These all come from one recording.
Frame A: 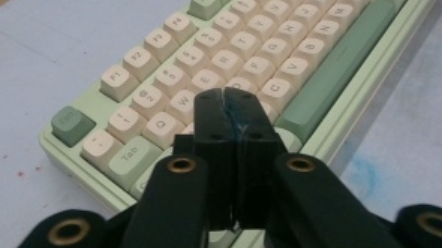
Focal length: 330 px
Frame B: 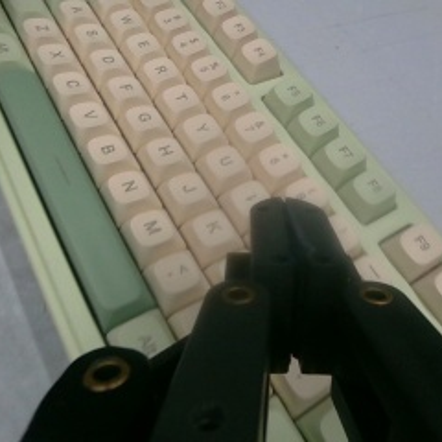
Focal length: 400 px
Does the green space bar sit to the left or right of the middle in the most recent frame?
left

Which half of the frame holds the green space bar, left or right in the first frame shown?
right

